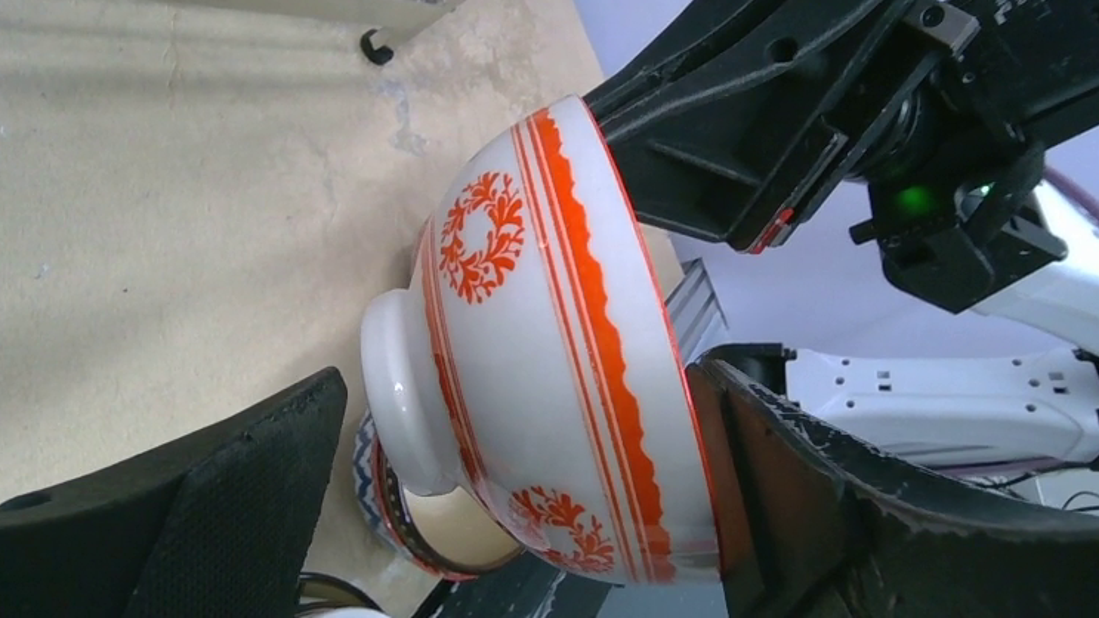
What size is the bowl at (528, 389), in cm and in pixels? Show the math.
Physical size ≈ 8.6 cm
Opposite edges: (466, 165), (575, 572)
Size in pixels = √((575 − 466)² + (572 − 165)²) = 421 px
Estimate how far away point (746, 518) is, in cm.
10.9
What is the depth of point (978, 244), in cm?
27.6
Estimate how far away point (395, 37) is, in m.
0.43
